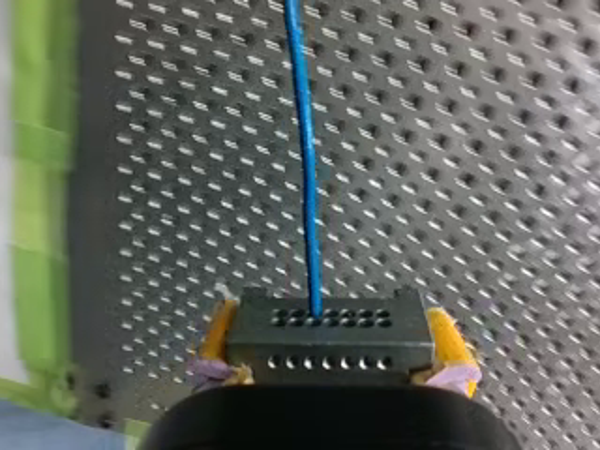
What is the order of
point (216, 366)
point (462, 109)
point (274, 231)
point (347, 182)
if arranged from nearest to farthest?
point (216, 366), point (462, 109), point (347, 182), point (274, 231)

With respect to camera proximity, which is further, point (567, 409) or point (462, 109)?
point (567, 409)

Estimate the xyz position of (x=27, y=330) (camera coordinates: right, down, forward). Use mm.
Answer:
(-208, 81, 441)

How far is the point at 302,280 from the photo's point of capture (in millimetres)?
374

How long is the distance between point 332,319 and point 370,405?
0.044m

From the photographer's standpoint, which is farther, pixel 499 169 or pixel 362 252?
pixel 362 252

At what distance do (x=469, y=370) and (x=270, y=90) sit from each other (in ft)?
0.810

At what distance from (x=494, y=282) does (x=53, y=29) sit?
30.6 centimetres

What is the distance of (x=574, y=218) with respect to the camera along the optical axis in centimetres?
32.1

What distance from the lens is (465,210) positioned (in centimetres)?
33.4

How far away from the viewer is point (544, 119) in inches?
11.97

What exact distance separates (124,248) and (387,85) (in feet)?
0.685

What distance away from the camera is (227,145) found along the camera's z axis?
34.9 cm

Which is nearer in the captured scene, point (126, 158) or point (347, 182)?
point (347, 182)

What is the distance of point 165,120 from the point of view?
0.352 metres

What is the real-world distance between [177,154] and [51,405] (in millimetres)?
254

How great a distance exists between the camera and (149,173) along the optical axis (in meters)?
0.368

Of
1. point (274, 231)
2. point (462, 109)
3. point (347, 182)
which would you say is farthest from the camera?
point (274, 231)

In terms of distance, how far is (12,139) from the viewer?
0.381 meters

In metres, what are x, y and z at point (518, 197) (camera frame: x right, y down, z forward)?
(0.127, -0.016, 0.323)

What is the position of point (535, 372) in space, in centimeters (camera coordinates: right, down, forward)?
(15.5, 9.7, 36.4)

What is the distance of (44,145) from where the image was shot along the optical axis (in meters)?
0.377

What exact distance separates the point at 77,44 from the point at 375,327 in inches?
11.81
